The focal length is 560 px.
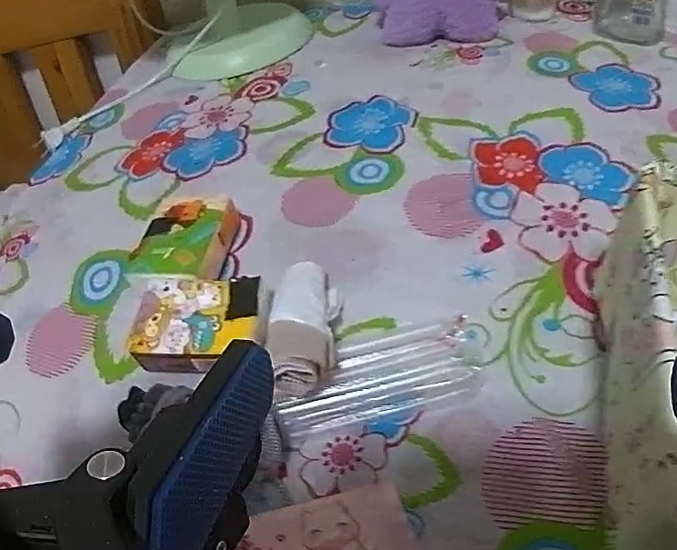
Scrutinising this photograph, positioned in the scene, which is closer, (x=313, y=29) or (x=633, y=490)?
(x=633, y=490)

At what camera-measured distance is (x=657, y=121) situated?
37.8 centimetres

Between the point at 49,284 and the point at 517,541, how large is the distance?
332 mm

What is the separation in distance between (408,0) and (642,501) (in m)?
0.492

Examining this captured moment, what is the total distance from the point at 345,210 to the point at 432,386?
5.66 inches

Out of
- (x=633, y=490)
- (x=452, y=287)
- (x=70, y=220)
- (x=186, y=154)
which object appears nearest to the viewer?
(x=633, y=490)

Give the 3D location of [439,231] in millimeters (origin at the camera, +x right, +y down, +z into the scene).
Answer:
(61, -26, 336)

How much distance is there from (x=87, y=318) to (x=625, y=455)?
1.012ft

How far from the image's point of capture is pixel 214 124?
0.475 meters

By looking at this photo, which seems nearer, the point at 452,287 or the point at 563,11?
the point at 452,287

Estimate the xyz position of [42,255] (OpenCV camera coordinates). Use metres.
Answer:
(-0.227, -0.006, 0.384)

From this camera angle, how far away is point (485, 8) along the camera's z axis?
494mm

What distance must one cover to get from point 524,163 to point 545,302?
125 mm

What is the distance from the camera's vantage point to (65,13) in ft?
2.153

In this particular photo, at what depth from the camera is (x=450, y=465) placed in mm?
235

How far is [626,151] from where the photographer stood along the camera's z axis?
35.7cm

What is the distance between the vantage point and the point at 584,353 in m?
0.258

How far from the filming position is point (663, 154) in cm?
35.0

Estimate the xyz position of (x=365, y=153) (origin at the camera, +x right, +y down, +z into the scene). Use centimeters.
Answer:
(1.9, -8.9, 40.7)

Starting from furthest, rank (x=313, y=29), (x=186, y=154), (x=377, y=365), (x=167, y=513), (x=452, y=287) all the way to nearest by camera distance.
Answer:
1. (x=313, y=29)
2. (x=186, y=154)
3. (x=452, y=287)
4. (x=377, y=365)
5. (x=167, y=513)

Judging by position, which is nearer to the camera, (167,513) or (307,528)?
(167,513)

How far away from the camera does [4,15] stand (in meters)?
0.669

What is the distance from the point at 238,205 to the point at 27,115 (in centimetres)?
66.3
